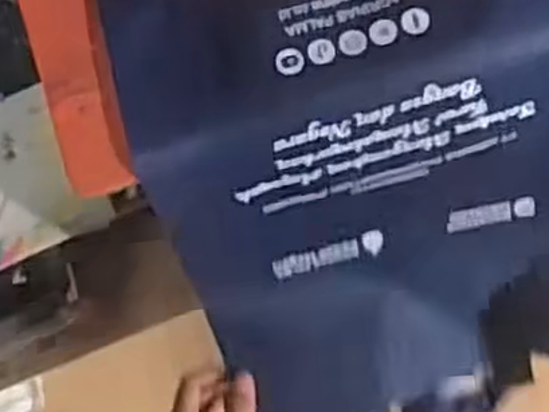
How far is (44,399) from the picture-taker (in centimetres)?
151.5

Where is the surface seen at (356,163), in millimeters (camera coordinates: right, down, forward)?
(52, -28, 589)

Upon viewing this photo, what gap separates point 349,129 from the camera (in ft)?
1.839

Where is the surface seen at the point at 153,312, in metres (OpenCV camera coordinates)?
(-0.160, 0.138, 1.227)

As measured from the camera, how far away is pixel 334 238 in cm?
65.8

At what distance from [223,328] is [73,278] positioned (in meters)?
0.535

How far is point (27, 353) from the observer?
3.895ft

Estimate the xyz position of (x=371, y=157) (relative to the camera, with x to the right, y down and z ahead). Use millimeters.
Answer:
(61, -31, 586)

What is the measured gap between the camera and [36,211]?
73.4 cm

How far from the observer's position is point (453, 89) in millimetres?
557

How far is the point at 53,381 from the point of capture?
4.997 feet

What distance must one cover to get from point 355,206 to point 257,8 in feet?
0.521

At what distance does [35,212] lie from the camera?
0.733 metres

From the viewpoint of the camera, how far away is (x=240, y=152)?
1.933 ft
